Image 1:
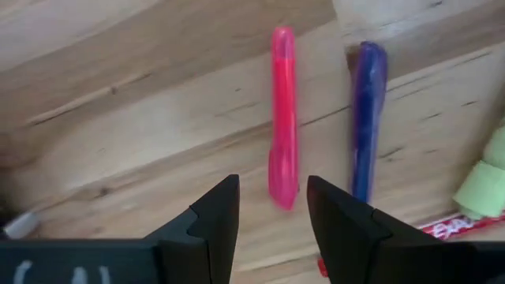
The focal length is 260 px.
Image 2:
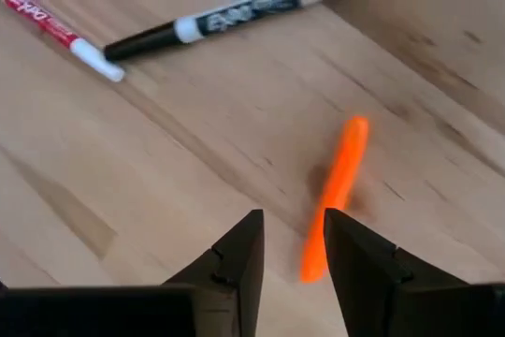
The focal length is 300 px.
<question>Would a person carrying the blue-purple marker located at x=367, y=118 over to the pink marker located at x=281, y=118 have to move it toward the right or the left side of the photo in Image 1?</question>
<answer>left</answer>
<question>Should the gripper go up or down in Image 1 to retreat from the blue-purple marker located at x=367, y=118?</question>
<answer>down</answer>
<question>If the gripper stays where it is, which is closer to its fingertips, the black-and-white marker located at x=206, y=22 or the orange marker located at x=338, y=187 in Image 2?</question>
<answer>orange marker</answer>
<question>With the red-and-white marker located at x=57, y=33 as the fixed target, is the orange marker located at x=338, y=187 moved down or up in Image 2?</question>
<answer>up</answer>
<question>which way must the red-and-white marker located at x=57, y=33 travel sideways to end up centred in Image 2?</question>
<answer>right</answer>
